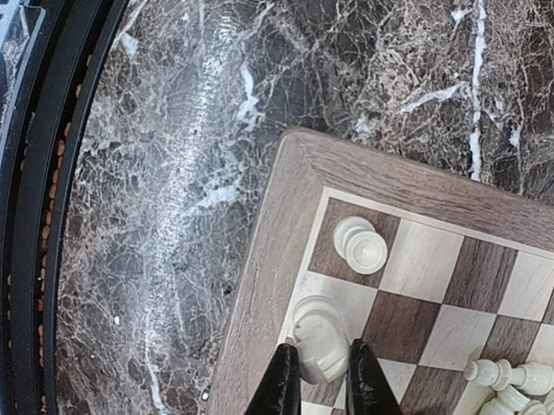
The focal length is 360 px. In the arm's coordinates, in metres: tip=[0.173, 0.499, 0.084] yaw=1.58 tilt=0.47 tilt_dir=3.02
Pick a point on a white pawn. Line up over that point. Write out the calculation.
White pawn: pixel (362, 248)
Where the gripper would land: (313, 289)
Offset right in the picture ≈ 0.017 m
Offset up in the picture ≈ 0.026 m
Picture right, in the arm's axes = (cos(yaw), sin(yaw)) = (cos(1.58), sin(1.58)) = (-0.009, 1.000)
Picture up, in the arm's axes = (-sin(yaw), cos(yaw)) = (-1.000, -0.009)
Move = offset right · picture right + offset up · picture up = 0.017 · (-0.009, 1.000) + 0.026 · (-1.000, -0.009) = (-0.026, 0.017) m
Target = tip + move = (0.173, 0.499) + (-0.026, 0.017) = (0.147, 0.516) m
Distance to move = √((-0.026)² + 0.017²) = 0.031 m
Already lined up (within 0.02 m)? 0.031 ≥ 0.02, so no
